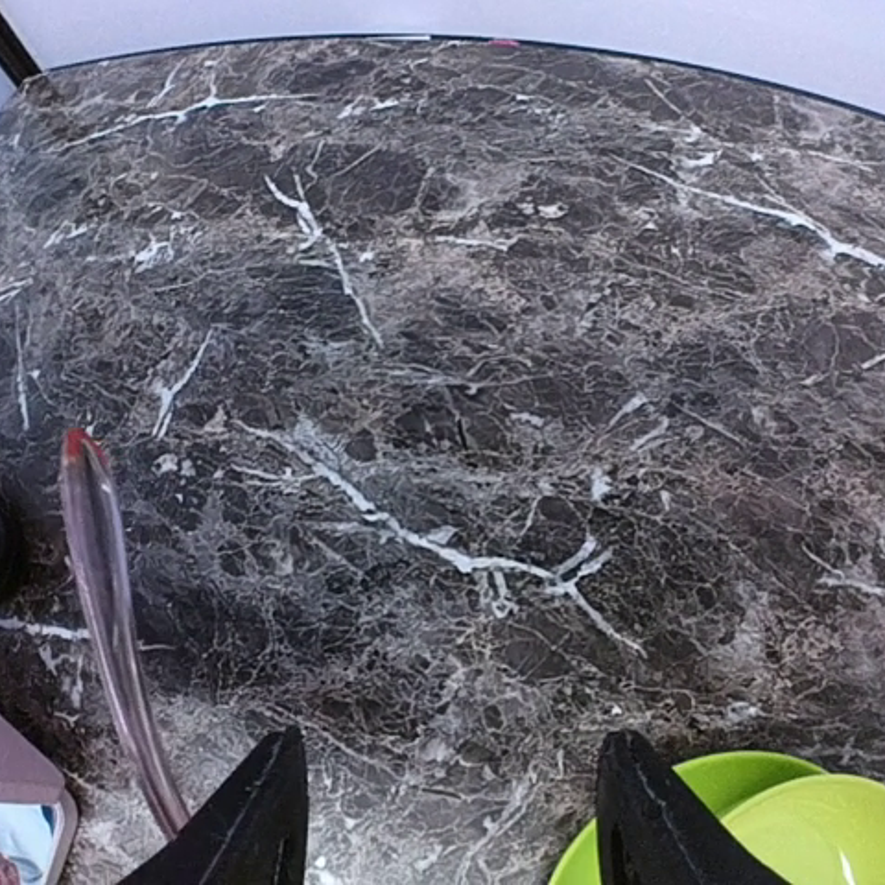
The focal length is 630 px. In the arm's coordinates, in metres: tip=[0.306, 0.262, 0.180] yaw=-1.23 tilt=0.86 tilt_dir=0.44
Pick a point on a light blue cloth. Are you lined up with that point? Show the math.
Light blue cloth: pixel (17, 830)
Spot straight below the gripper: (503, 723)
Offset right in the image: about -0.262 m
Offset up in the image: about -0.085 m
Image right, in the arm's axes = (cos(yaw), sin(yaw)) = (cos(-1.23), sin(-1.23)) = (0.334, -0.942)
Image up, in the arm's axes = (-sin(yaw), cos(yaw)) = (0.942, 0.334)
Move = offset right * image right + offset up * image up = -0.262 * (0.334, -0.942) + (-0.085) * (0.942, 0.334) = (-0.168, 0.218) m
Target = tip + move = (0.306, 0.262) + (-0.168, 0.218) = (0.138, 0.480) m
Length of the move = sqrt((-0.168)^2 + 0.218^2) = 0.275 m
Lined up (within 0.02 m)? 0.275 >= 0.02, so no
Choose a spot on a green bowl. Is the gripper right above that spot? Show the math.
Green bowl: pixel (727, 778)
Spot straight below the gripper: (503, 723)
Offset right in the image: about 0.091 m
Offset up in the image: about -0.029 m
Image right, in the arm's axes = (cos(yaw), sin(yaw)) = (cos(-1.23), sin(-1.23)) = (0.334, -0.942)
Image up, in the arm's axes = (-sin(yaw), cos(yaw)) = (0.942, 0.334)
Move = offset right * image right + offset up * image up = 0.091 * (0.334, -0.942) + (-0.029) * (0.942, 0.334) = (0.003, -0.095) m
Target = tip + move = (0.306, 0.262) + (0.003, -0.095) = (0.309, 0.167) m
Length of the move = sqrt(0.003^2 + (-0.095)^2) = 0.095 m
Lined up (within 0.02 m)? 0.095 >= 0.02, so no
